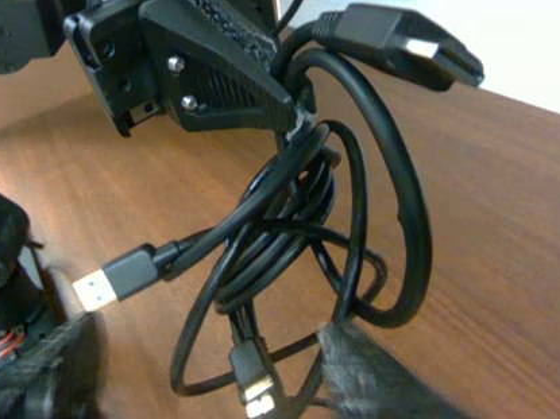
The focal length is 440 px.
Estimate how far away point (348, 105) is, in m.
0.758
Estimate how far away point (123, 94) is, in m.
0.211
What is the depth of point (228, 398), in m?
0.392
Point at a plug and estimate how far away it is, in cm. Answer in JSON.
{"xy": [445, 62], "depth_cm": 12.5}
